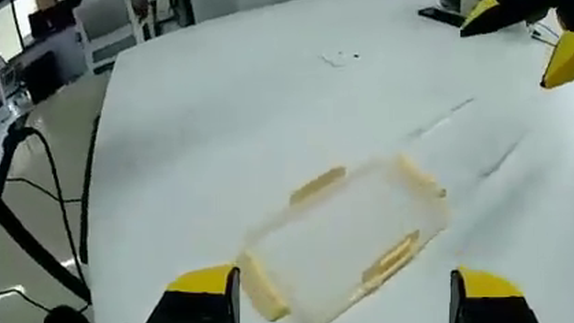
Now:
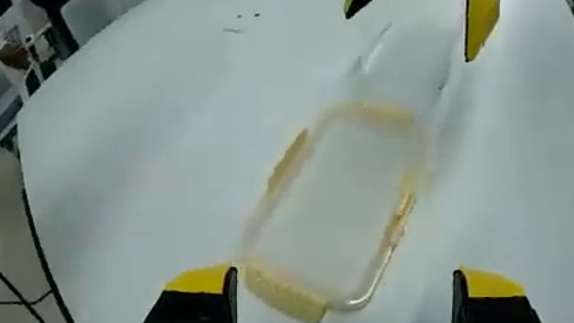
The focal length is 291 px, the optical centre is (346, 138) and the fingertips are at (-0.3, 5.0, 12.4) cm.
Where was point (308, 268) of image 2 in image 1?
[289, 277]
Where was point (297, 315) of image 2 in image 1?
[261, 308]
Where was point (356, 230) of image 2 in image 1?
[342, 265]
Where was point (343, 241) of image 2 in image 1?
[328, 268]
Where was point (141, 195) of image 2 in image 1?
[190, 168]
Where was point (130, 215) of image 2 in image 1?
[173, 181]
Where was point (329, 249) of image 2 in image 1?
[313, 270]
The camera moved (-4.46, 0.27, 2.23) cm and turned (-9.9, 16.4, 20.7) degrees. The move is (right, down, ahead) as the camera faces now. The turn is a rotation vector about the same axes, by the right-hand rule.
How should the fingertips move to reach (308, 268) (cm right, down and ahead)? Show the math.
In image 1: (289, 277)
Lens distortion: noticeable, but triangulation still works here
Corrected for the turn = (289, 277) rotated by (9.9, -16.4, -20.7) degrees = (251, 254)
Shift in x = 251 - 308 = -57 px
Pixels from centre = 251 - 346 = -95 px
Depth = (focal length * move right - pixels from centre * move ahead) / shift = (291 * (-4.46) - (-95) * 2.23) / (-57) = (-1297.86 - (-211.85)) / (-57) = -1086.01 / (-57) = 19.1 cm
Right of the camera: about -2.7 cm
Down from the camera: about 9.2 cm
From the fingertips = (right, down, depth) - fingertips = (-2.7, 9.2, 19.1) - (-0.3, 5.0, 12.4) = (-2.4, 4.2, 6.7) cm
Between the fingers? no
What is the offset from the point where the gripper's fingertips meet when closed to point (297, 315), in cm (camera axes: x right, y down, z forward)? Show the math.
In image 1: (261, 308)
Lens distortion: noticeable, but triangulation still works here
Corrected for the turn = (261, 308) rotated by (9.9, -16.4, -20.7) degrees = (236, 293)
Shift in x = 236 - 297 = -61 px
Pixels from centre = 236 - 346 = -110 px
Depth = (focal length * move right - pixels from centre * move ahead) / shift = (291 * (-4.46) - (-110) * 2.23) / (-61) = (-1297.86 - (-245.3)) / (-61) = -1052.56 / (-61) = 17.3 cm
Right of the camera: about -3.4 cm
Down from the camera: about 12.3 cm
From the fingertips = (right, down, depth) - fingertips = (-3.4, 12.3, 17.3) - (-0.3, 5.0, 12.4) = (-3.1, 7.3, 4.9) cm
Between the fingers? no
